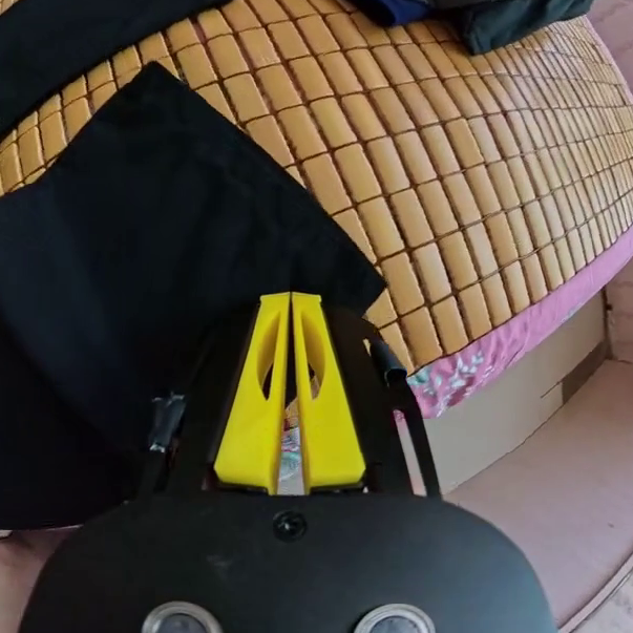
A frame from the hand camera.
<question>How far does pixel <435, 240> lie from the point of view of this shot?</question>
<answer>around 20.4 cm</answer>
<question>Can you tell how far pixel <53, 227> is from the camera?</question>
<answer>around 14.0 cm</answer>
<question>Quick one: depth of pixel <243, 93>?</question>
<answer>around 16.6 cm</answer>
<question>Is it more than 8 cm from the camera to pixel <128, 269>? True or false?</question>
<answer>true</answer>
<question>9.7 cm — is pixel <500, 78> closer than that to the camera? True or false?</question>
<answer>false</answer>
